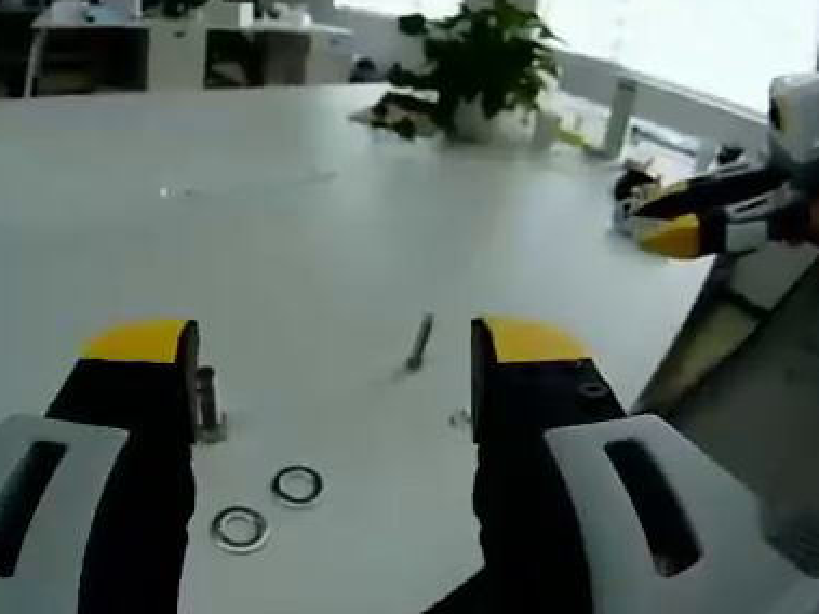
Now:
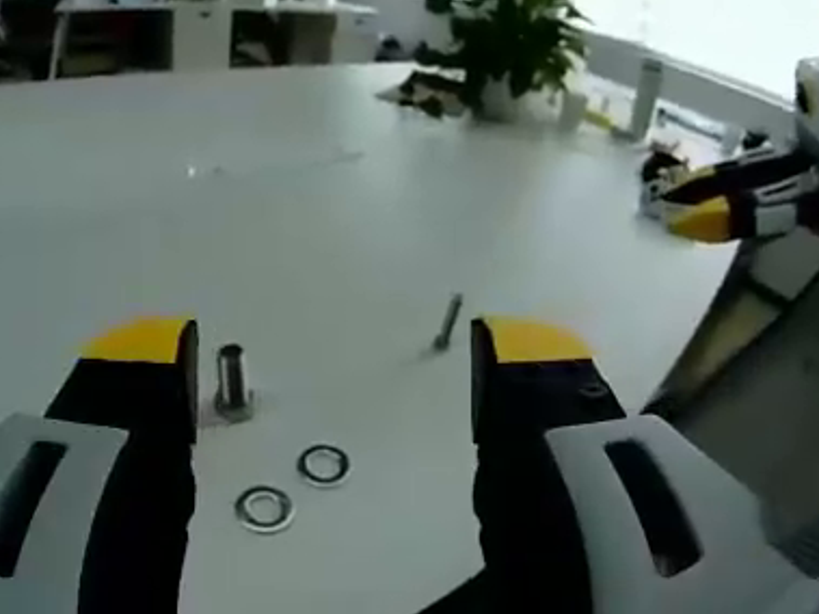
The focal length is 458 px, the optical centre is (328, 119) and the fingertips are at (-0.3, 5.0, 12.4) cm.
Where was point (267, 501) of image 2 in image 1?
[242, 521]
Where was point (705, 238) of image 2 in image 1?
[677, 255]
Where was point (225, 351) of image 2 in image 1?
[199, 373]
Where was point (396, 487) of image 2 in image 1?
[374, 505]
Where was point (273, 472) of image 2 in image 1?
[247, 492]
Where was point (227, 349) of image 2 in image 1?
[201, 371]
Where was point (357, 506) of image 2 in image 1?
[334, 525]
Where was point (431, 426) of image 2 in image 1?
[406, 445]
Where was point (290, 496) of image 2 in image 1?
[265, 516]
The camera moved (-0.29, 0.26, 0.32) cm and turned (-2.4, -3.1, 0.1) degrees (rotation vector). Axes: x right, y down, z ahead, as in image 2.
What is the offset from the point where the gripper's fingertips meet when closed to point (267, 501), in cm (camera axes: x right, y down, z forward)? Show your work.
Match in image 1: (242, 521)
Lens distortion: too large to triangulate
Depth by eye ≈ 21.2 cm
Right of the camera ≈ -3.9 cm
Down from the camera ≈ 24.0 cm
From the fingertips = (right, down, depth) − fingertips = (-3.9, 24.0, 21.2) − (-0.3, 5.0, 12.4) = (-3.6, 19.0, 8.8) cm
Between the fingers? no
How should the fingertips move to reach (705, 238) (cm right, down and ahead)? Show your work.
Match in image 1: (677, 255)
Lens distortion: too large to triangulate
Depth by eye ≈ 21.7 cm
Right of the camera ≈ 24.7 cm
Down from the camera ≈ 7.8 cm
From the fingertips = (right, down, depth) − fingertips = (24.7, 7.8, 21.7) − (-0.3, 5.0, 12.4) = (25.0, 2.8, 9.3) cm
Between the fingers? no
